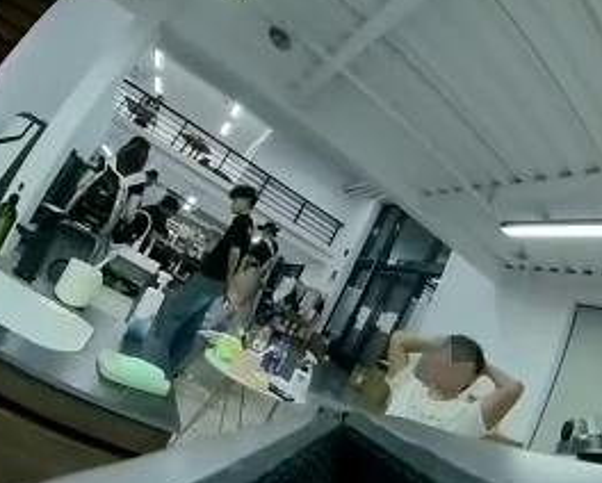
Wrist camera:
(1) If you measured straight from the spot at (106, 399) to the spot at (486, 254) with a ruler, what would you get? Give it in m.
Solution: roughly 4.763 m
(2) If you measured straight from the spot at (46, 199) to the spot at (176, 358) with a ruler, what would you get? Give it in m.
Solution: roughly 1.919 m
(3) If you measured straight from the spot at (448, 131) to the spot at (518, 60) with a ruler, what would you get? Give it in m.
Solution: roughly 0.980 m
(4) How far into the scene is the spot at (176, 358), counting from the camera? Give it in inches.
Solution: roughly 107.7 in
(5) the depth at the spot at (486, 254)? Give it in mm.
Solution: roughly 4289 mm
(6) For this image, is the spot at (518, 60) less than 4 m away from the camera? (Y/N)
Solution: Y
